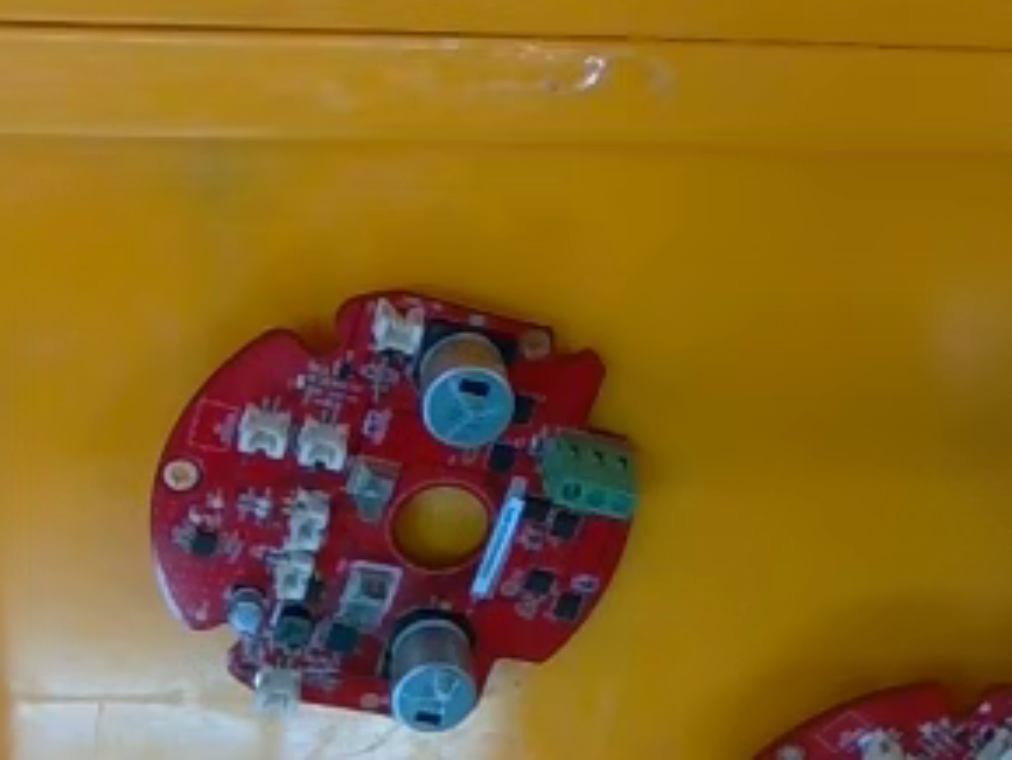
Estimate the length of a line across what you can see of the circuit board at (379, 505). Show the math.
Physical size: about 8.9 cm
Endpoints: (158, 576), (605, 433)
Apparent size = sqrt((605 - 158)^2 + (576 - 433)^2) = 469 px
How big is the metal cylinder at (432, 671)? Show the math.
Physical size: about 2.0 cm
Endpoints: (428, 622), (438, 730)
Apparent size = sqrt((438 - 428)^2 + (730 - 622)^2) = 108 px
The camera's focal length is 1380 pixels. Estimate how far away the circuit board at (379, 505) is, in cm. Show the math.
Depth = focal length * physical size / apparent size = 1380 * 8.9 / 469 = 26.2 cm
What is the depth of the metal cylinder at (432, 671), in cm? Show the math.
Depth = focal length * physical size / apparent size = 1380 * 2.0 / 108 = 25.6 cm
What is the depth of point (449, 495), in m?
0.271
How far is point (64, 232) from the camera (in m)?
0.253
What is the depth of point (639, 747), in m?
0.296
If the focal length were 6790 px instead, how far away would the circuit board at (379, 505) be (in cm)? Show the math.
Depth = focal length * physical size / apparent size = 6790 * 8.9 / 469 = 128.9 cm
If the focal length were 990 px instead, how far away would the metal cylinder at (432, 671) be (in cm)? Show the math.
Depth = focal length * physical size / apparent size = 990 * 2.0 / 108 = 18.3 cm
